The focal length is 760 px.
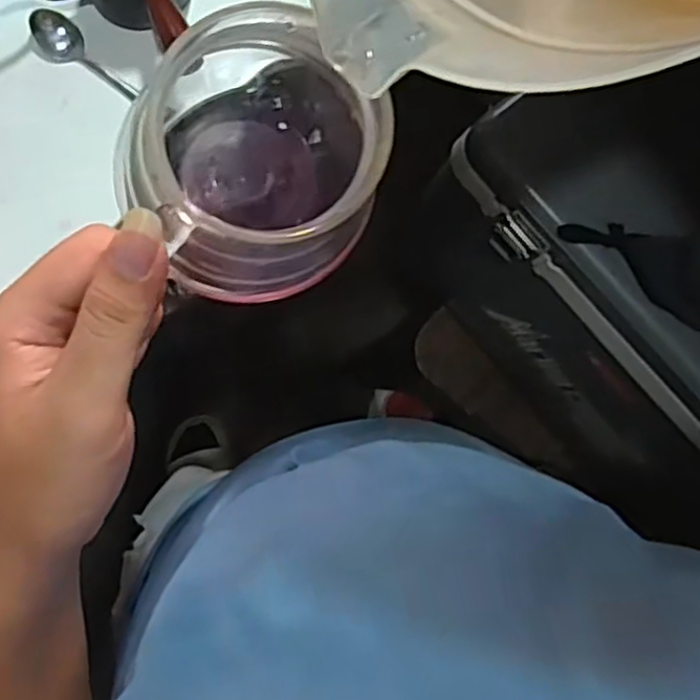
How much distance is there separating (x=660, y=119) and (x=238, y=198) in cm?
44.9

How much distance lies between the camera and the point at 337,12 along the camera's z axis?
19.7cm

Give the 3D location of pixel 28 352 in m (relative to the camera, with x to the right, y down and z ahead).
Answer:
(-0.100, 0.001, 0.224)

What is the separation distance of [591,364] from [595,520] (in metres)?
0.452

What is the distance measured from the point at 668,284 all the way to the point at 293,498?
0.412 m

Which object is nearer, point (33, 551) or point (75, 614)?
point (33, 551)

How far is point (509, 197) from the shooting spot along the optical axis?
2.204 ft

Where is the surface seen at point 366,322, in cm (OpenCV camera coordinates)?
(2.1, -6.3, 148.2)

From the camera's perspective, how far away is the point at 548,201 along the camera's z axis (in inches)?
26.29

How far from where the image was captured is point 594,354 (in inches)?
29.99

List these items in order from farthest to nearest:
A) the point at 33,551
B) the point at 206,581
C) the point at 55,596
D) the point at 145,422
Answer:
1. the point at 145,422
2. the point at 206,581
3. the point at 55,596
4. the point at 33,551

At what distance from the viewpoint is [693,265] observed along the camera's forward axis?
660 mm

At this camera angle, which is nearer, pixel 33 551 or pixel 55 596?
pixel 33 551

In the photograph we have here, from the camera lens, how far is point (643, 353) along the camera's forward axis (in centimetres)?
68.6

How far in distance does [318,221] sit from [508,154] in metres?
0.456

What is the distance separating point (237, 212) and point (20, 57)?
0.310m

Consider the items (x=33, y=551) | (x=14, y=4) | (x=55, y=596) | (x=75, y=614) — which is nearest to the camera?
(x=33, y=551)

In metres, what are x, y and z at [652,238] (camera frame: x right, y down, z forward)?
(0.236, -0.097, 0.658)

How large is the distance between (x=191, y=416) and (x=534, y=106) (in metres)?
0.891

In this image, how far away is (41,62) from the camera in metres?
0.505

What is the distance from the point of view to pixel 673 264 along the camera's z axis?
660 millimetres

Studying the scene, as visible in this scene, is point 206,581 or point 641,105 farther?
point 641,105

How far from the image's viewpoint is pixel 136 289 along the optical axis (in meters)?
0.217
